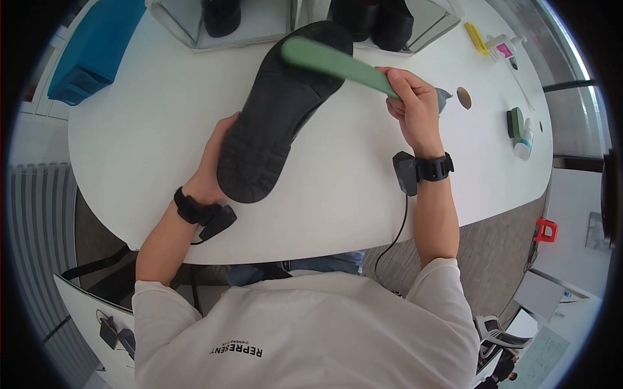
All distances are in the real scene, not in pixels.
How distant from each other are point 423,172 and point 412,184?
0.090 ft

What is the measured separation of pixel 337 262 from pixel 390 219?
0.560ft

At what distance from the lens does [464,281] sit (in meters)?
1.359

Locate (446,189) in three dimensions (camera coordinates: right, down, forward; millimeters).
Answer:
(218, -16, 271)

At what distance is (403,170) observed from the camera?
10.70 inches

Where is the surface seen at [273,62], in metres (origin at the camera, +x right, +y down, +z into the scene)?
(-0.044, -0.157, 0.186)

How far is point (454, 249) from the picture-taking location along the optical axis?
29.0cm

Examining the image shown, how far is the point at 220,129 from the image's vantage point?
0.220 meters

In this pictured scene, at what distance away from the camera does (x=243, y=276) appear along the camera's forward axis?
396 mm

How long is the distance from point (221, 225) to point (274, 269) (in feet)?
0.553

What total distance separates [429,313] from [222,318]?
0.999 feet

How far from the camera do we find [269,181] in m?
0.215

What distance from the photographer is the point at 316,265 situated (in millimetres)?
426

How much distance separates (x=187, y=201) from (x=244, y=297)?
19.4cm

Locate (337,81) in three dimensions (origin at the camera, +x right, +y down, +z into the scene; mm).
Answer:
(31, -148, 220)

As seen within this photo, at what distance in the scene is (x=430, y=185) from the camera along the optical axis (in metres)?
0.278

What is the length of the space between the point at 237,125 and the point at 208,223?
0.528ft

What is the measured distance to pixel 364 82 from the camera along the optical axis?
20.0 centimetres
